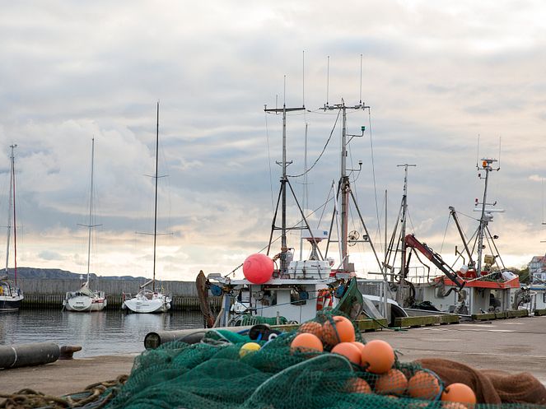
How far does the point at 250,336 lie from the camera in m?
7.48

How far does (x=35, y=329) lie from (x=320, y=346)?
4465 cm

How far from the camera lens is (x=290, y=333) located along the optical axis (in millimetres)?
6703

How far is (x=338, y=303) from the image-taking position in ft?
77.1

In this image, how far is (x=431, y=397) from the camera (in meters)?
5.94

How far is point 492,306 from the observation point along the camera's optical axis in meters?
38.2

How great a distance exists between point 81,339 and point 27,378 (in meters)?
32.1

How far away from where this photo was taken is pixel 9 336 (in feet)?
135

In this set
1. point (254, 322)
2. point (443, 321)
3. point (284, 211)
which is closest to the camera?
point (254, 322)

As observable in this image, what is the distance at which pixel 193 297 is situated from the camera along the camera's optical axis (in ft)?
256

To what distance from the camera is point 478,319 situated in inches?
1313

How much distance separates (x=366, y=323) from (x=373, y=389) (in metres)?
16.2

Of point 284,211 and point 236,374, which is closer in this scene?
point 236,374

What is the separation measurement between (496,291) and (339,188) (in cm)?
1203

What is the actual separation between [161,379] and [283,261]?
65.6 ft

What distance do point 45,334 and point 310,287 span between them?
2486 centimetres

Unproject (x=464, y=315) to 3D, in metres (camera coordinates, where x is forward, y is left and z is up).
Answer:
(33.61, -8.21, -4.76)

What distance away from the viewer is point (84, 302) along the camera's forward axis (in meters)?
70.0

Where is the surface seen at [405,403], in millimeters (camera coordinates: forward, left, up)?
(5452, -920, -1383)

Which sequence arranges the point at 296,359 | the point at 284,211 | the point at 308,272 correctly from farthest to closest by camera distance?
1. the point at 284,211
2. the point at 308,272
3. the point at 296,359

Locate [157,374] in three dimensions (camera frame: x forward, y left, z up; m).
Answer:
(6.23, 0.91, -1.35)

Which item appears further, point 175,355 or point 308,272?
point 308,272

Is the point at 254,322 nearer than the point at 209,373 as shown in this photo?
No
